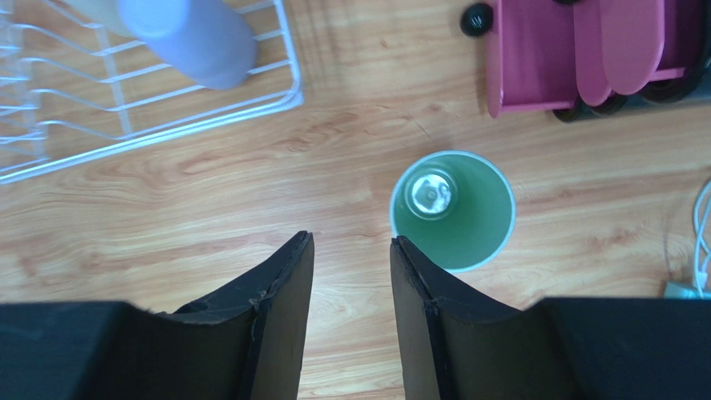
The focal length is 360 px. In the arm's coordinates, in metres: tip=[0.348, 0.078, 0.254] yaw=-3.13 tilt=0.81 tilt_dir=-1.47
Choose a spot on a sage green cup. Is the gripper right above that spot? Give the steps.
Sage green cup: at (452, 201)
Where the gripper would land: (373, 197)
Gap right in the picture ≈ 0.083 m
Gap up in the picture ≈ -0.004 m
Picture right, in the arm's axes = (cos(yaw), sin(yaw)) = (cos(-3.13), sin(-3.13)) = (-1.000, -0.012)
Picture up, in the arm's axes = (-sin(yaw), cos(yaw)) = (0.012, -1.000)
Move = gap right × picture right + gap up × picture up = 0.083 × (-1.000, -0.012) + (-0.004) × (0.012, -1.000) = (-0.083, 0.003) m
New position = tip + move = (0.348, 0.078) + (-0.083, 0.003) = (0.265, 0.081) m
Distance to move = √((-0.083)² + 0.003²) = 0.083 m
Lined up (within 0.02 m)? 0.083 ≥ 0.02, so no
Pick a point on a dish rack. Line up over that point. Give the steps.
Dish rack: at (97, 101)
Where the gripper would land: (373, 197)
Gap right in the picture ≈ -0.315 m
Gap up in the picture ≈ 0.112 m
Picture right, in the arm's axes = (cos(yaw), sin(yaw)) = (cos(-3.13), sin(-3.13)) = (-1.000, -0.012)
Picture up, in the arm's axes = (-sin(yaw), cos(yaw)) = (0.012, -1.000)
Move = gap right × picture right + gap up × picture up = -0.315 × (-1.000, -0.012) + 0.112 × (0.012, -1.000) = (0.316, -0.108) m
New position = tip + move = (0.348, 0.078) + (0.316, -0.108) = (0.664, -0.030) m
Distance to move = √(0.316² + (-0.108)²) = 0.334 m
Lined up before moving (within 0.02 m)? 0.334 ≥ 0.02, so no
